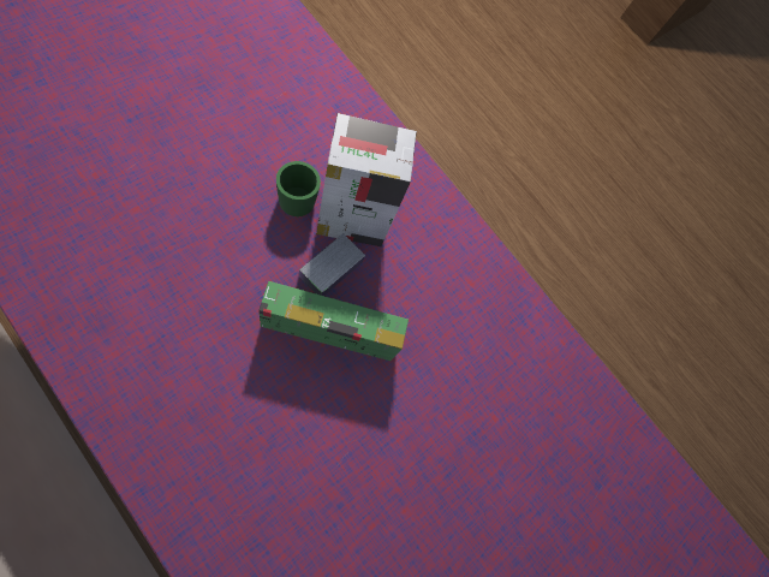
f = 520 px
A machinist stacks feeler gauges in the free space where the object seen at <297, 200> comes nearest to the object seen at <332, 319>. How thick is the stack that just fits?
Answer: 13 cm
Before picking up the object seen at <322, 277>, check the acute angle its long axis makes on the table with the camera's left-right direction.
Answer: 46 degrees
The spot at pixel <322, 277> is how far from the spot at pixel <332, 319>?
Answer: 9 cm
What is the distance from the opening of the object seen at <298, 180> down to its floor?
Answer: 6 cm
